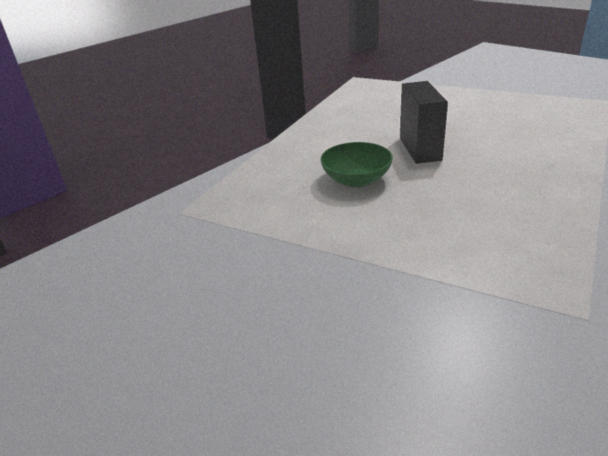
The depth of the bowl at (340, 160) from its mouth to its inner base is 28 mm.
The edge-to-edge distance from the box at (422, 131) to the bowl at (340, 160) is 42 mm.
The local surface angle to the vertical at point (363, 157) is 40°.
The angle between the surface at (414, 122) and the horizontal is 90°.
